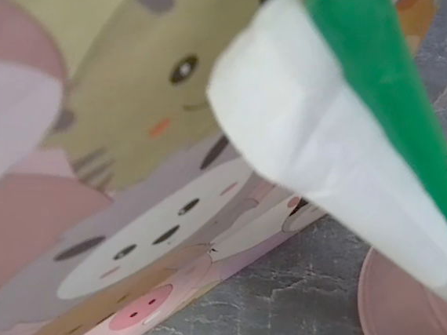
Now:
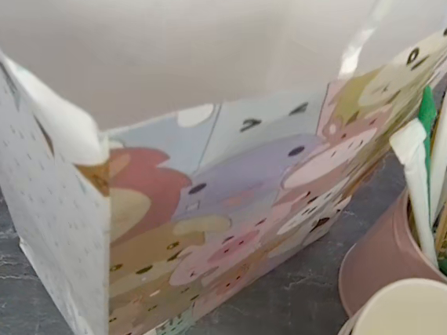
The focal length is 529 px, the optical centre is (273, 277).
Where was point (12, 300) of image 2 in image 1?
out of view
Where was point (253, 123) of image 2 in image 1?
moved
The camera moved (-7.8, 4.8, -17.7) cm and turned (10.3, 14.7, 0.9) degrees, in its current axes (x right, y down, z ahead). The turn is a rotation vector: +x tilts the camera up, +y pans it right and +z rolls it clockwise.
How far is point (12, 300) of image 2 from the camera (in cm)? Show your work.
Same point in image 1: out of view, so can't triangulate
Estimated depth ≈ 35.9 cm
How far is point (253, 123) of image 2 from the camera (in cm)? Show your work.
Same point in image 1: it moved, so can't triangulate
Estimated depth ≈ 14.1 cm
